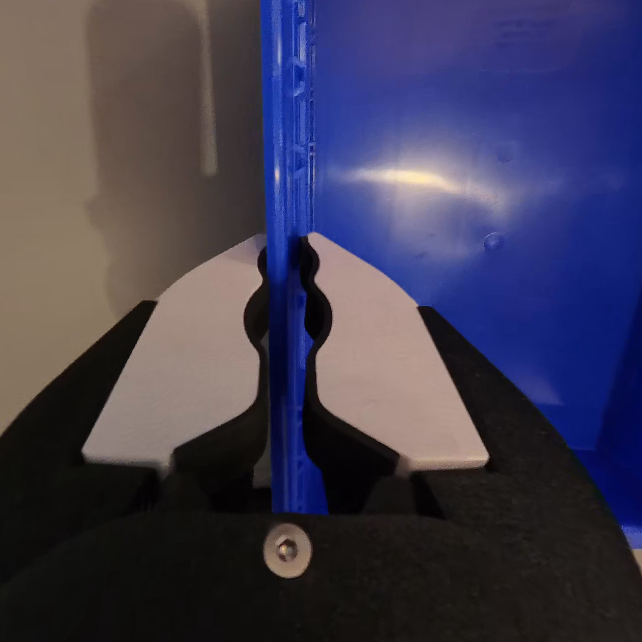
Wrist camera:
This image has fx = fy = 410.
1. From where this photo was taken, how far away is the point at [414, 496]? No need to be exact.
Around 7 cm
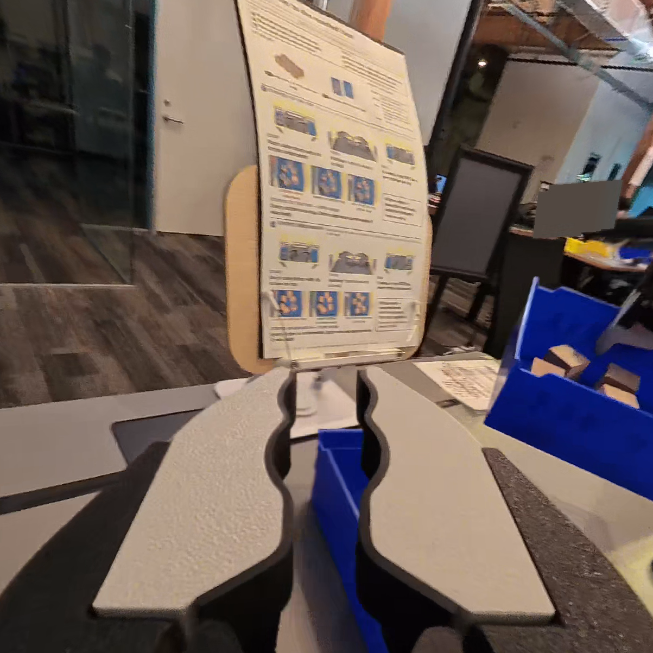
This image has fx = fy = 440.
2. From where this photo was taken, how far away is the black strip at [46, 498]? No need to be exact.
Around 43 cm
